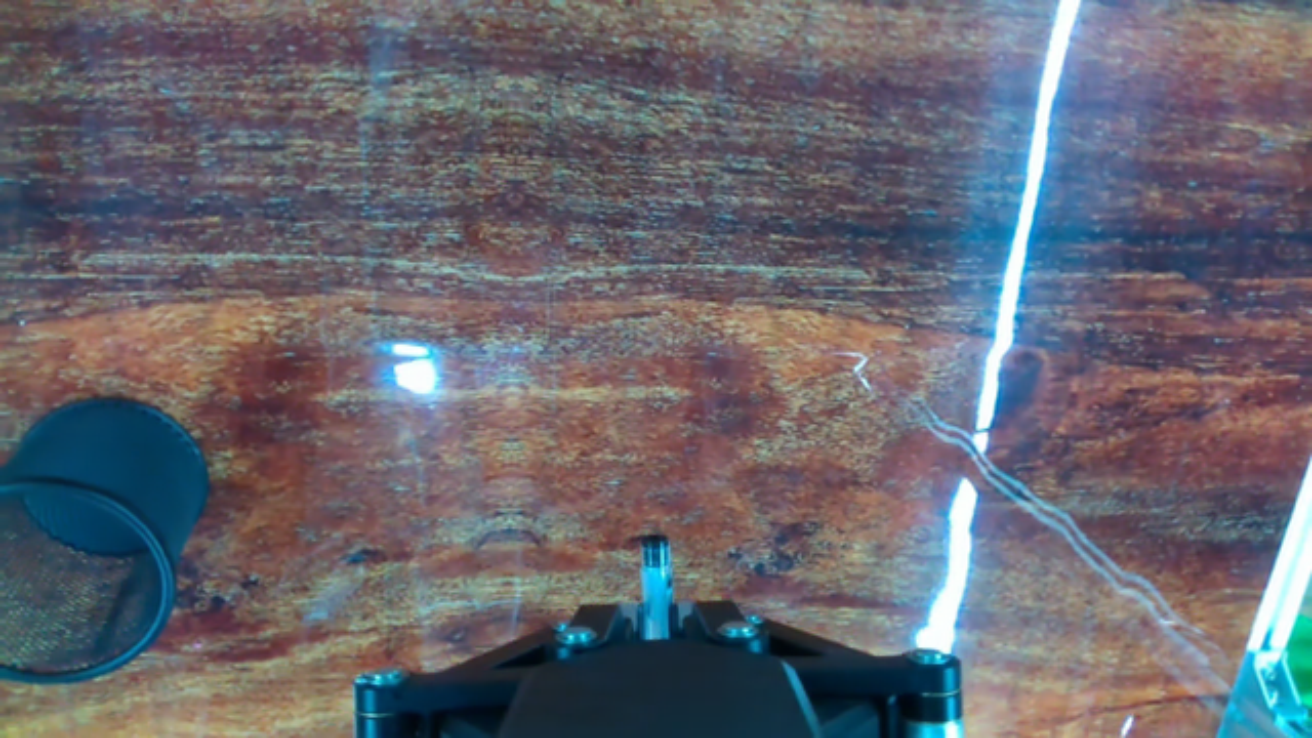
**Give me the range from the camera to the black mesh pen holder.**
356mm.

